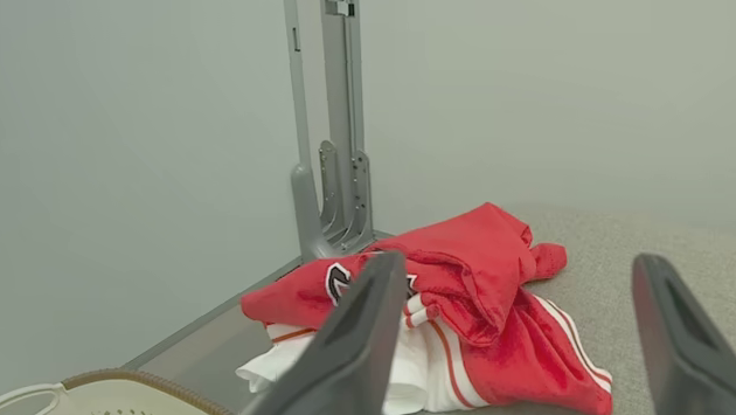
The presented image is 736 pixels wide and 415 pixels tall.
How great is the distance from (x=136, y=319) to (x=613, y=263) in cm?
61.5

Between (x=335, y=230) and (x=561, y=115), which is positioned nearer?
(x=561, y=115)

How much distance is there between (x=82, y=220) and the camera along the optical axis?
0.713 metres

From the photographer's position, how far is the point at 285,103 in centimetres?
93.6

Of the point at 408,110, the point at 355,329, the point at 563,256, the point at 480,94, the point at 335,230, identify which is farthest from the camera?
the point at 335,230

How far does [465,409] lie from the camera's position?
0.319 metres

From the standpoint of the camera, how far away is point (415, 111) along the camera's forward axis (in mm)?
989

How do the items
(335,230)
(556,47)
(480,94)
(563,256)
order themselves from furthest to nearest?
1. (335,230)
2. (480,94)
3. (556,47)
4. (563,256)

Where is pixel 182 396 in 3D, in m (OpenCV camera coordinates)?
(-0.195, 0.206, 0.662)

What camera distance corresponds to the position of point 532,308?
0.344 metres

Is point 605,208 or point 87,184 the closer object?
point 87,184

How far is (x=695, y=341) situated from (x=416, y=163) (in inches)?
37.76

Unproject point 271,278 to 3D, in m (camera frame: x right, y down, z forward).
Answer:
(-0.154, 0.120, 1.000)

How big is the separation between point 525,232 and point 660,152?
0.463m

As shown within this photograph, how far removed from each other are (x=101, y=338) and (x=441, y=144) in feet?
1.841

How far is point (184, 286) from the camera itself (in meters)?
0.854

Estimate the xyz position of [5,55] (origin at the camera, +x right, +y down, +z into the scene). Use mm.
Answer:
(-330, -140, 617)

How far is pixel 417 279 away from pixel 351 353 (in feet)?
0.853

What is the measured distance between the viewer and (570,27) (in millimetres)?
789

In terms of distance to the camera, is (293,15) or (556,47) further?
(293,15)

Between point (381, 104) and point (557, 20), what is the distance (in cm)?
34.6

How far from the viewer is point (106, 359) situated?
30.56 inches

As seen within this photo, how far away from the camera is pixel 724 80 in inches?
27.14
